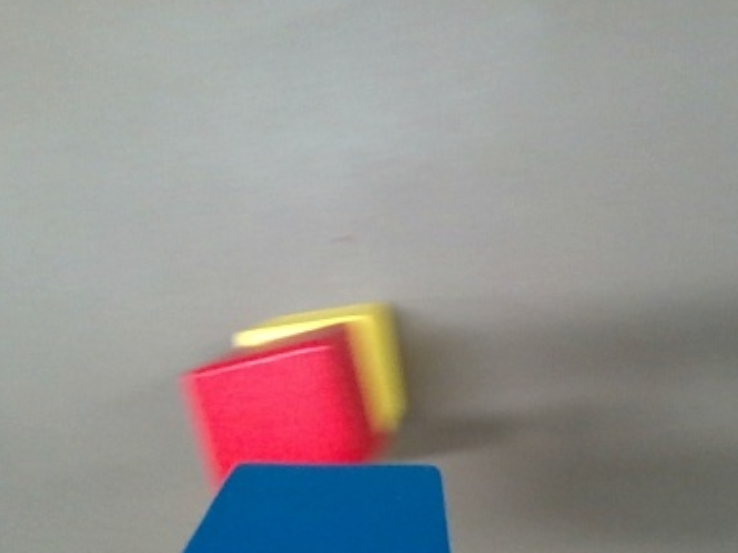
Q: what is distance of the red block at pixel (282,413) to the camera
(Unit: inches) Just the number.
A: 9.1
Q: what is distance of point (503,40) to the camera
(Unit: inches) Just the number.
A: 12.0
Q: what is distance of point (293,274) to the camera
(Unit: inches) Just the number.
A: 12.9
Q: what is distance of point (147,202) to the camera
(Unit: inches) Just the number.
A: 13.2
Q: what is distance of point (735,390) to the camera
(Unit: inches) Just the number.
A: 11.8
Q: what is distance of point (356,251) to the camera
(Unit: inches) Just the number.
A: 12.7
